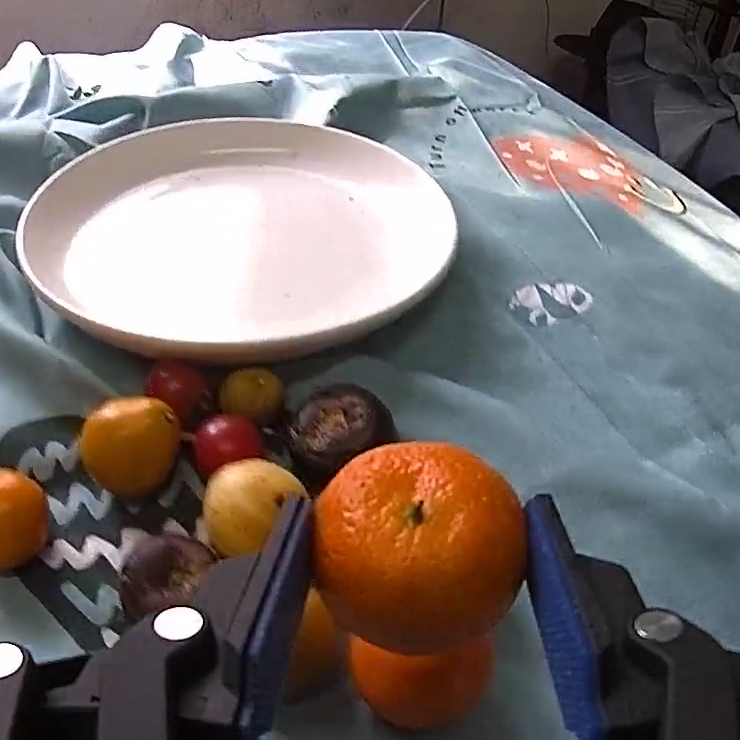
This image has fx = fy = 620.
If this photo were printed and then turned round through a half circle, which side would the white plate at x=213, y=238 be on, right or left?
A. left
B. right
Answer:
B. right
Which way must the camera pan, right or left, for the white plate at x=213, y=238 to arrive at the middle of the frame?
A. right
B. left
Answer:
B. left
